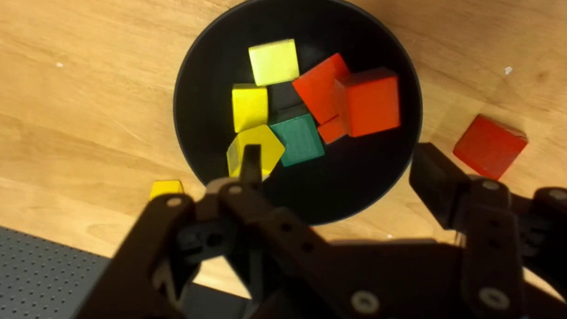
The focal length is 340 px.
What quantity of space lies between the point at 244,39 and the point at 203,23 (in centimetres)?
5.0

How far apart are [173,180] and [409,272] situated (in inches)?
11.85

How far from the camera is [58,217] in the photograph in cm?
38.0

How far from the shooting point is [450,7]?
0.849ft

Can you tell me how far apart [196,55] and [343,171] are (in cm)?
15.6

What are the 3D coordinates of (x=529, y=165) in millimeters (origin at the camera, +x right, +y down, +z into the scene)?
(213, 5, 298)

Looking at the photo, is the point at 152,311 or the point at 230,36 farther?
the point at 230,36

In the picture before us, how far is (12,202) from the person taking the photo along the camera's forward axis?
37.9 centimetres

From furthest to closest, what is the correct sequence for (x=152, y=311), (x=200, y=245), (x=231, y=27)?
(x=231, y=27)
(x=200, y=245)
(x=152, y=311)

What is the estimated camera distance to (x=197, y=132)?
0.27 metres

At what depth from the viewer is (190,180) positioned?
1.133ft

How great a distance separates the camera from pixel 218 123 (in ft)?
0.96

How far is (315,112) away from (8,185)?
0.34 meters

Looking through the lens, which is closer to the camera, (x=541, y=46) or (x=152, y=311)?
(x=152, y=311)

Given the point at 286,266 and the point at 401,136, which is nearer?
the point at 286,266

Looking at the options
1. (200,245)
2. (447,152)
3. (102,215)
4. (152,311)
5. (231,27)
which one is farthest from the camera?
(102,215)

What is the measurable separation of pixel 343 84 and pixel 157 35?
168 mm

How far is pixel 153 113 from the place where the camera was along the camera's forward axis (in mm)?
322

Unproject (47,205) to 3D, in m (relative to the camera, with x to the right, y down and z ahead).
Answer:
(-0.259, 0.050, 0.376)

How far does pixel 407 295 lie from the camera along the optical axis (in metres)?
0.07

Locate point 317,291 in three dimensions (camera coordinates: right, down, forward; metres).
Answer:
(0.007, 0.028, 0.072)

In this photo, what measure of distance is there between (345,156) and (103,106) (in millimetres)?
233

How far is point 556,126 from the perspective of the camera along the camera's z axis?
283 mm
